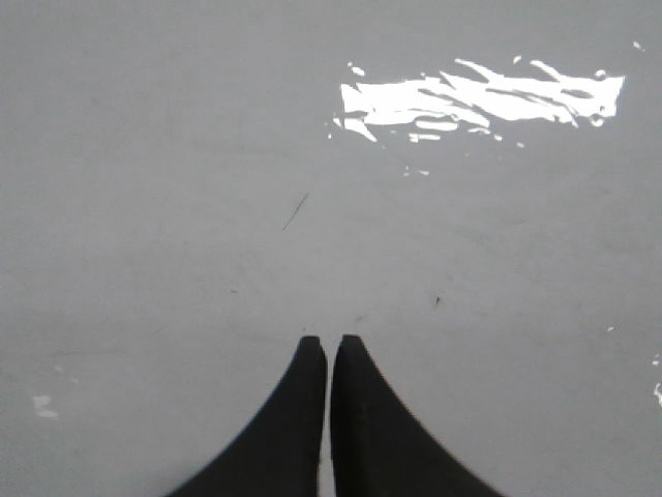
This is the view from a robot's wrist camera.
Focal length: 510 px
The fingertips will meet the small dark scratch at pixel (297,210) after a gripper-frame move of 0.01 m to the left, 0.01 m up and 0.10 m forward.
